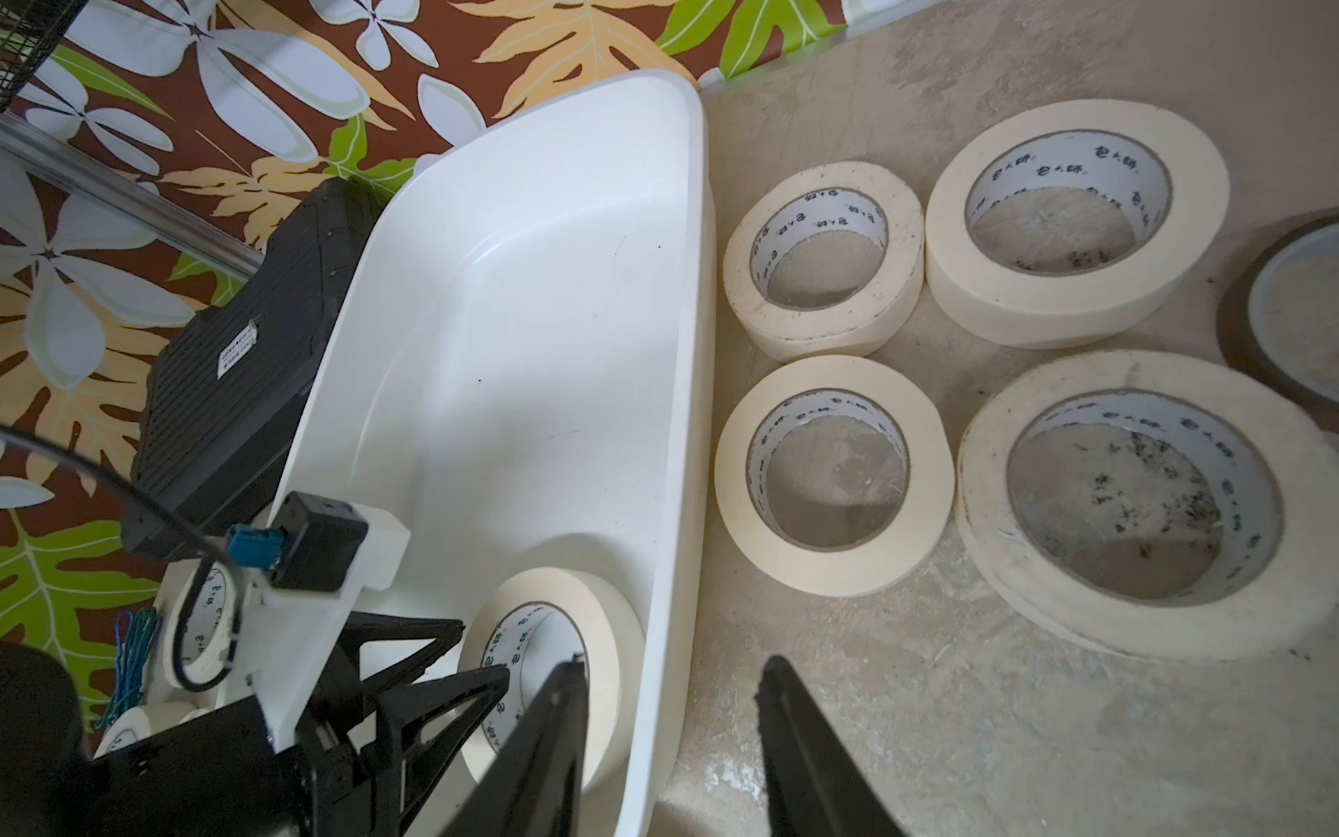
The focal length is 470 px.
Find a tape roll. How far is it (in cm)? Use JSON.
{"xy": [839, 196], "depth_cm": 29.4}
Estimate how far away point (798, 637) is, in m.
0.254
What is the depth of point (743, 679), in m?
0.258
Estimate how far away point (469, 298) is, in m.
0.472
